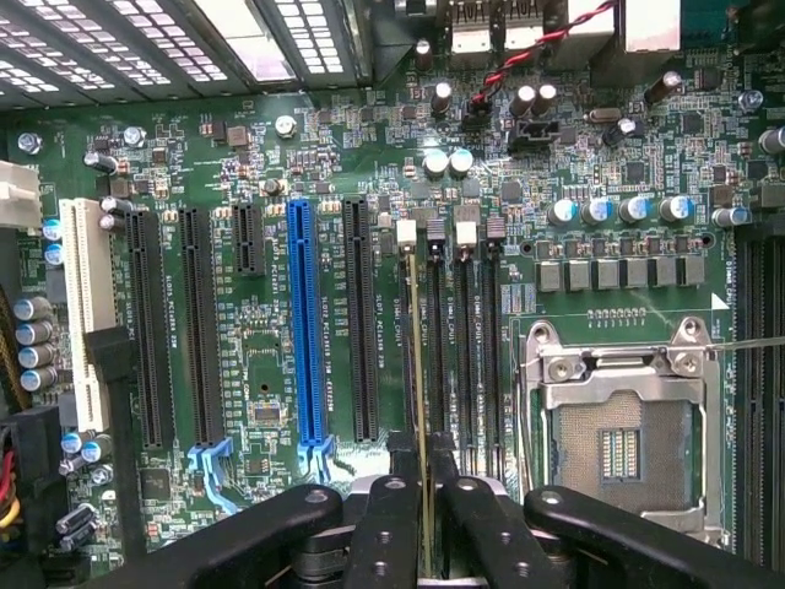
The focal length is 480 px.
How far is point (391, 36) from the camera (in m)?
0.169
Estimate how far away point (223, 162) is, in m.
0.182
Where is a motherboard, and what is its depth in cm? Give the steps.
Pixel: (312, 260)
Edge pixels: (50, 325), (735, 297)
Apparent size = √((735 − 50)² + (325 − 297)²) = 686 px
Real size ≈ 26.1 cm
Depth = focal length × real size / apparent size = 480 × 26.1 / 686 = 18.3 cm
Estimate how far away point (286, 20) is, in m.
0.130
